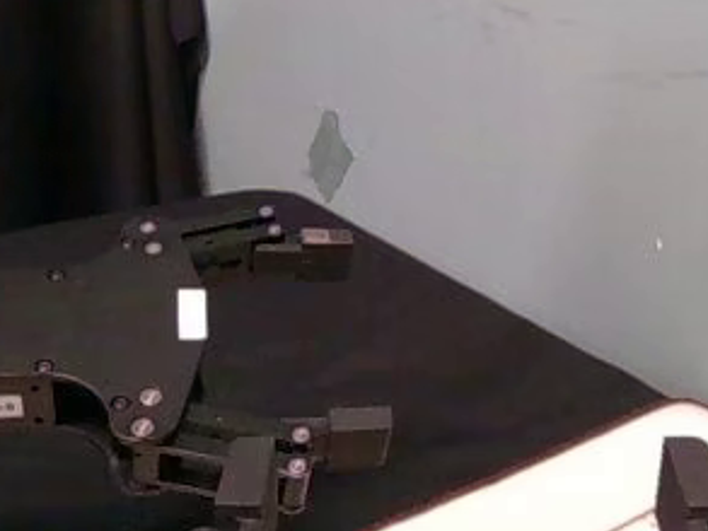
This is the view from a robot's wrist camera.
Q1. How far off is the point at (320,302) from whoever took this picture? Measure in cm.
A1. Approximately 62.5 cm

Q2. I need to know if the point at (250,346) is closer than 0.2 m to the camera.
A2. No

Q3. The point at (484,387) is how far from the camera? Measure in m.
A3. Approximately 0.518 m

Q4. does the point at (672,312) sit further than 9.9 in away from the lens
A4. Yes

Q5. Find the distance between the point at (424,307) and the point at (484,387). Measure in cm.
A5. Approximately 10.2 cm

